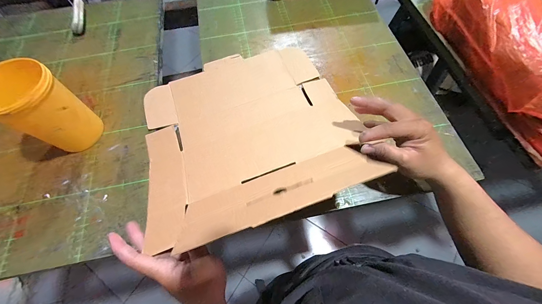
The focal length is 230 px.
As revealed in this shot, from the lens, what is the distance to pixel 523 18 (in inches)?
14.73

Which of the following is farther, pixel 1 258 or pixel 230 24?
pixel 230 24

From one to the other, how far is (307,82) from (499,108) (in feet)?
1.03

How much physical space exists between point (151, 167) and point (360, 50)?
0.43 m

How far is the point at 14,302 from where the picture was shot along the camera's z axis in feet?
3.17

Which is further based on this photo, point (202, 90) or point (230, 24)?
point (230, 24)

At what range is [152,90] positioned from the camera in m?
0.42

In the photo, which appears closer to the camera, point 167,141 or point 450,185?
point 450,185

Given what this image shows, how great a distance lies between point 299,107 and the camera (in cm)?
39.4

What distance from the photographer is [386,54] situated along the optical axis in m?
0.45

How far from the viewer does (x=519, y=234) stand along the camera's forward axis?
25.8 centimetres

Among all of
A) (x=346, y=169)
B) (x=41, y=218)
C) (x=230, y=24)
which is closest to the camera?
(x=346, y=169)

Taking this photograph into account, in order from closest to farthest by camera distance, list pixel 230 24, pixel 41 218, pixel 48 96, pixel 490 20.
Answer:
1. pixel 48 96
2. pixel 41 218
3. pixel 490 20
4. pixel 230 24

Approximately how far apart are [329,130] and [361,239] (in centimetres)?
92.3

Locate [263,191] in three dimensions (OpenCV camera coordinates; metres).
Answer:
(-0.008, 0.046, 0.268)

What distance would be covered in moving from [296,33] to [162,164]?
37.6cm

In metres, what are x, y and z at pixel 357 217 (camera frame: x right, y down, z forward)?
(0.406, 0.307, 1.082)

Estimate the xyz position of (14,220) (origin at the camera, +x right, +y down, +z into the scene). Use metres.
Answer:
(-0.361, 0.097, 0.323)

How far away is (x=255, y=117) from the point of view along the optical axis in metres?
0.39

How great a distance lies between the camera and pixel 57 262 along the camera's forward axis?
0.30 meters

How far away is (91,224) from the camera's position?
32.5 cm

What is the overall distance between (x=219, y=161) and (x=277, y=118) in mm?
120

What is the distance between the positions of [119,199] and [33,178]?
0.14m
